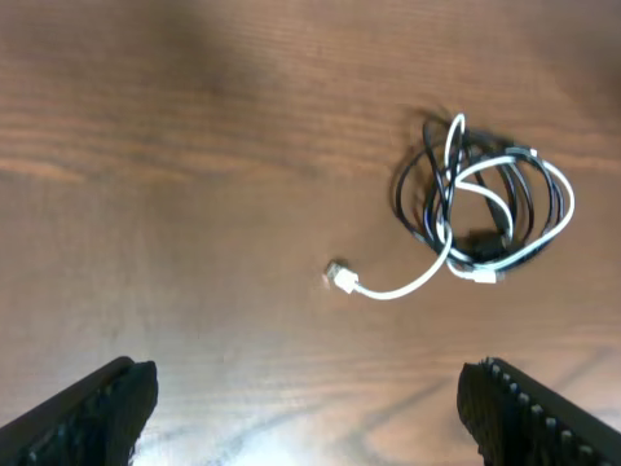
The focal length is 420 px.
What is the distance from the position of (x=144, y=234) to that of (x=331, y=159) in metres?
0.16

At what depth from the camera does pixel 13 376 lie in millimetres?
272

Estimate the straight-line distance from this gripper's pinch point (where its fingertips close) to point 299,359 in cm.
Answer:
24.4

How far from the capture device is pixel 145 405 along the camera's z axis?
0.332ft

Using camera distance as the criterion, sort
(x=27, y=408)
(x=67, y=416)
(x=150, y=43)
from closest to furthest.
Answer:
(x=67, y=416)
(x=27, y=408)
(x=150, y=43)

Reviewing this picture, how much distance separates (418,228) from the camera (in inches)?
14.70

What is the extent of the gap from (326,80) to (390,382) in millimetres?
261

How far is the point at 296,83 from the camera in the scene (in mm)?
352

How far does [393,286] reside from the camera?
0.36m

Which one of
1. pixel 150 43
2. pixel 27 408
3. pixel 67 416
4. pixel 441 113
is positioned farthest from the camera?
pixel 441 113

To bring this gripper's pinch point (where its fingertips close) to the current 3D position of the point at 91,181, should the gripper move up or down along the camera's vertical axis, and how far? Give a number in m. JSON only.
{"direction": "up", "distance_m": 0.070}

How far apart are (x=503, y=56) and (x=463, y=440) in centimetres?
37.0

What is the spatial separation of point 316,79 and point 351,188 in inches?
3.83

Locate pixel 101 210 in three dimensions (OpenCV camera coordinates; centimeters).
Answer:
(-14.9, -1.6, 29.8)

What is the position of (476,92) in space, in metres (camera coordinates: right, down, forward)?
(0.162, -0.136, 0.407)

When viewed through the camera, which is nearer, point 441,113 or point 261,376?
point 261,376

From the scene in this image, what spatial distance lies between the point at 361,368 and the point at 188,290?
153 millimetres

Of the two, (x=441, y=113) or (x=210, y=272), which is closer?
(x=210, y=272)

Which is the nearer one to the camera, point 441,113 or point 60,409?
point 60,409

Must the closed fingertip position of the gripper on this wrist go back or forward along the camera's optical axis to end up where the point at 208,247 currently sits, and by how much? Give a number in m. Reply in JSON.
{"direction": "forward", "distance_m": 0.222}

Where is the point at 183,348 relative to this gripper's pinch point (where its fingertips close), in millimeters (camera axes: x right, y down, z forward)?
(-92, 51, 210)

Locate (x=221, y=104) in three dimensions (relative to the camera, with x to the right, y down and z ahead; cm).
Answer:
(-7.0, -10.2, 33.1)

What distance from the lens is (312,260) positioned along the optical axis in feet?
1.12

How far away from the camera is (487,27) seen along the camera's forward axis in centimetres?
42.0

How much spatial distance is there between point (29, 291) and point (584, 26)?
1.931ft

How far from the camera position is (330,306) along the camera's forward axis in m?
0.34

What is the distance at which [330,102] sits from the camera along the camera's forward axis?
0.36m
